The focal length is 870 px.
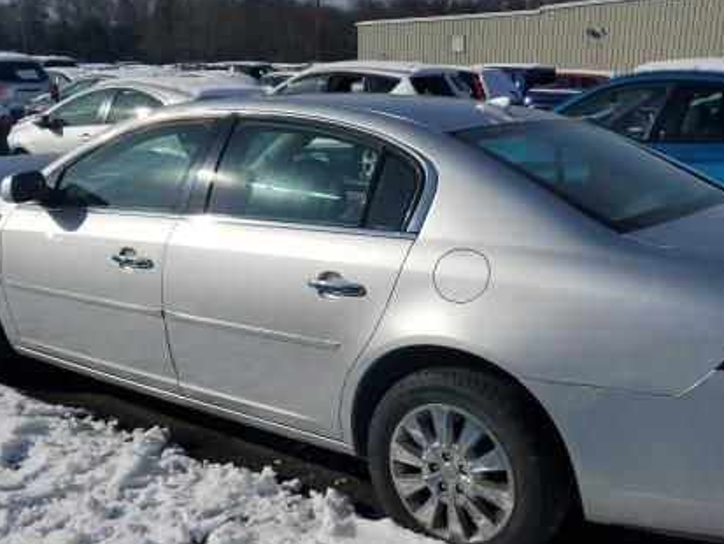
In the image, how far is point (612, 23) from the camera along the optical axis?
1452 inches

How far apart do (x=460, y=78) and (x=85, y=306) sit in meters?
10.5

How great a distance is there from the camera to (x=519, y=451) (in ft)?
8.95

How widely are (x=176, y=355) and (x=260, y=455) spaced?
0.59m

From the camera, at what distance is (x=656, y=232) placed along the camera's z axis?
9.24 feet

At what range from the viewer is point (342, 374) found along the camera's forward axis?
315cm

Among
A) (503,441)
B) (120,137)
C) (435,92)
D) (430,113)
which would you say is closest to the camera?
(503,441)

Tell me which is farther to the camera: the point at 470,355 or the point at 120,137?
the point at 120,137

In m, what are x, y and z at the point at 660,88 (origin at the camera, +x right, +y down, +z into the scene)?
(2.15, -1.31, 6.30)

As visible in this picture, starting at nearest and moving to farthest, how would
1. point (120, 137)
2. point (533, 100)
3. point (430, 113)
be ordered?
point (430, 113) < point (120, 137) < point (533, 100)

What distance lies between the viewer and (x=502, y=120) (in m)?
3.53

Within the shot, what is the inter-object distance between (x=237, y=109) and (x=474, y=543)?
2.04 m

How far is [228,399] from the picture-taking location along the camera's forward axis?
361 centimetres

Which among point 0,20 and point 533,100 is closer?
point 533,100

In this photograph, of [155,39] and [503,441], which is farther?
[155,39]

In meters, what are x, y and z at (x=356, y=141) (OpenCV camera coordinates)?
(-0.02, -0.49, 3.35)

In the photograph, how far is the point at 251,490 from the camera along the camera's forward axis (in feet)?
11.3

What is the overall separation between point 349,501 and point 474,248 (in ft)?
3.96

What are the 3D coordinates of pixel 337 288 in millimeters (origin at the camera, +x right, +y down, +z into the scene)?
(-87, 61, 3114)

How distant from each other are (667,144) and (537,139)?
3097 millimetres

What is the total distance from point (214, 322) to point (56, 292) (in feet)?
3.60

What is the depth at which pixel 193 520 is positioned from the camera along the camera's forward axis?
10.5 ft

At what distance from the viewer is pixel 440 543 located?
2995 mm
